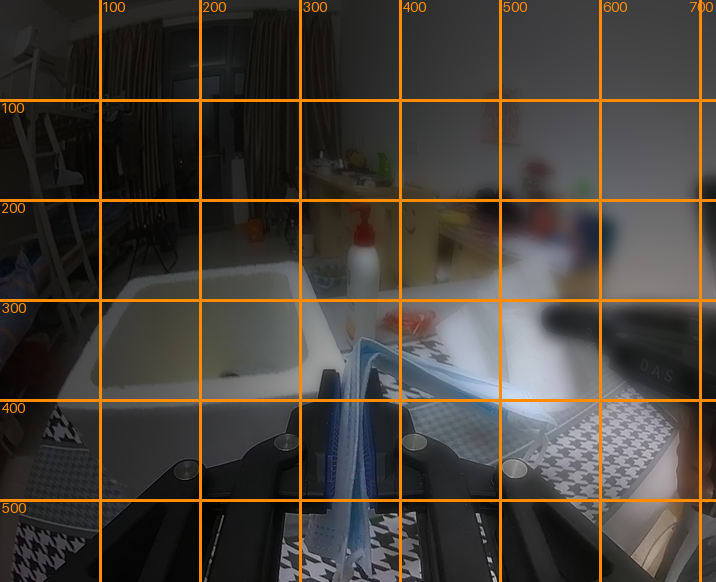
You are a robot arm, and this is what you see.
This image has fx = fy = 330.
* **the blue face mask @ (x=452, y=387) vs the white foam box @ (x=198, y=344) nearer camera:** The blue face mask
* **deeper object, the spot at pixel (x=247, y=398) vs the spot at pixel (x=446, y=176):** The spot at pixel (x=446, y=176)
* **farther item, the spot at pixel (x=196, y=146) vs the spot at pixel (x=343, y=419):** The spot at pixel (x=196, y=146)
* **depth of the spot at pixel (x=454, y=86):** 1.66 metres
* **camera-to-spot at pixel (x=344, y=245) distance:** 2.30 metres
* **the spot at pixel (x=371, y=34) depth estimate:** 2.42 metres
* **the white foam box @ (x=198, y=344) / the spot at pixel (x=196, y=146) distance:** 3.81 metres
